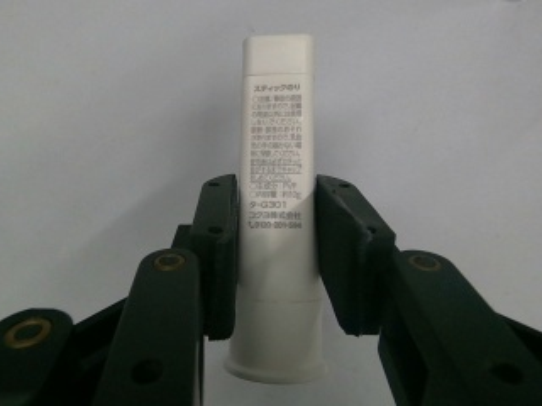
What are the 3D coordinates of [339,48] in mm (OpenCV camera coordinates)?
(28, -65, 154)

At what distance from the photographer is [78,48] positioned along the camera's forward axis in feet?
0.47

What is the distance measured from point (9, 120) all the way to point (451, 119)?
0.18 m

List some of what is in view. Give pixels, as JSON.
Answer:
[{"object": "white glue stick", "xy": [276, 170]}]

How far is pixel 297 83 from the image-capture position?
0.286ft

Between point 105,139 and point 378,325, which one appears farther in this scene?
point 105,139

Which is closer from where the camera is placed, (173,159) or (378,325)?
(378,325)

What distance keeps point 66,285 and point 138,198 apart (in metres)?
0.04

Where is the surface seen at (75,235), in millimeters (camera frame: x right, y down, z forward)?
(-74, 12, 134)

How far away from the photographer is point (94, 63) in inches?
5.61

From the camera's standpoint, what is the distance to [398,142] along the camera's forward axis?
152 mm

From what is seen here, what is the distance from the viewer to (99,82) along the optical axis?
0.465 feet

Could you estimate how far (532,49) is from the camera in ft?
0.53

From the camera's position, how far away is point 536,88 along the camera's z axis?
0.527 feet

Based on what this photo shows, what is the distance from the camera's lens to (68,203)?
13.5cm

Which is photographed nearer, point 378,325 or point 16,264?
point 378,325

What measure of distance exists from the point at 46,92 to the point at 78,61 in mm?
18

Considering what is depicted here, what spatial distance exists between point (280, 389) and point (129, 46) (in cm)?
14.7
